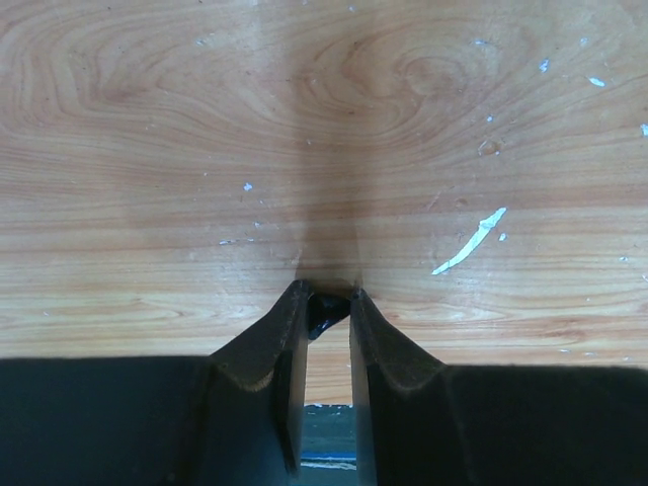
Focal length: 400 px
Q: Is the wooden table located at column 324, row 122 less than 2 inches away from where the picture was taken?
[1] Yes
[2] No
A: [2] No
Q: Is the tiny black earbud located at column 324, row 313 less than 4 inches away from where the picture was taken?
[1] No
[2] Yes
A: [1] No
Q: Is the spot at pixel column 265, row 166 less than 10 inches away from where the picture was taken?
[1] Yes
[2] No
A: [1] Yes
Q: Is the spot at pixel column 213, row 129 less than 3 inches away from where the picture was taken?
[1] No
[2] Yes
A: [1] No
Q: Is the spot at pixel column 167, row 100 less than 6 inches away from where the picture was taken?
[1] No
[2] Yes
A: [2] Yes
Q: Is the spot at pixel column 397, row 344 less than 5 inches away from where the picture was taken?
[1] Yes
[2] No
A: [1] Yes
